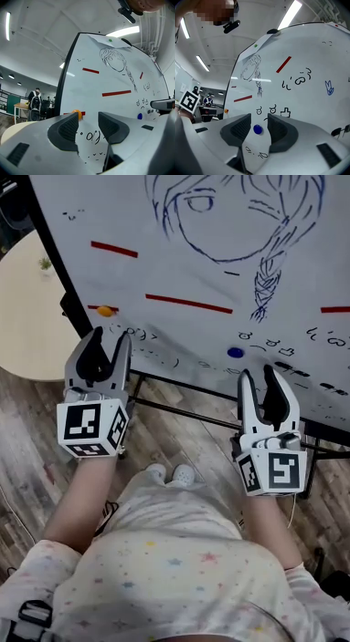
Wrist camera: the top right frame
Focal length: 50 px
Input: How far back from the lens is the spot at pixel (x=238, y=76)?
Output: Roughly 31.3 centimeters.
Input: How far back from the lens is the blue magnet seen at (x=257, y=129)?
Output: Roughly 12.5 centimeters.
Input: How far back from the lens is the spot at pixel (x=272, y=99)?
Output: Roughly 14.6 centimeters.
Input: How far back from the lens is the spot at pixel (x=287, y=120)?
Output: Roughly 7.1 centimeters.
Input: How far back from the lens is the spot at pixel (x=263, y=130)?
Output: Roughly 12.4 centimeters.
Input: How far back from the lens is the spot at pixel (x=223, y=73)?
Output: Roughly 342.6 centimeters.
